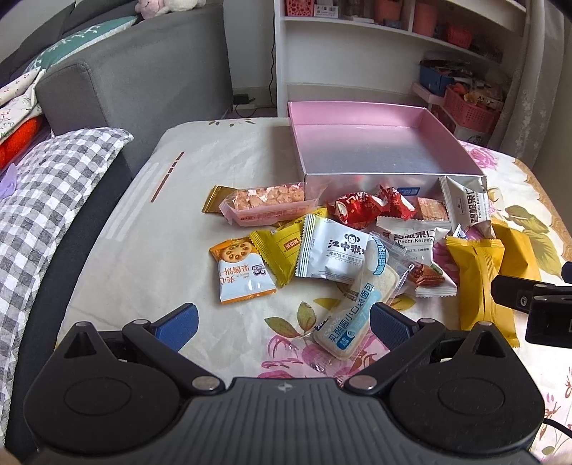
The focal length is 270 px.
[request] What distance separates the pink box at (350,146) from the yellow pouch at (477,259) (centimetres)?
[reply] I'd say 25.1 cm.
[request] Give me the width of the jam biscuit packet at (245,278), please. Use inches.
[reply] Probably around 1.7 in.
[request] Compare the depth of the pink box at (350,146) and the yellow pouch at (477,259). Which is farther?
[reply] It's the pink box.
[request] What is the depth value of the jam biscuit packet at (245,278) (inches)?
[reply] Roughly 9.3 in from the viewpoint.
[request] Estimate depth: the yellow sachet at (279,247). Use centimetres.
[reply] Approximately 24.7 cm.
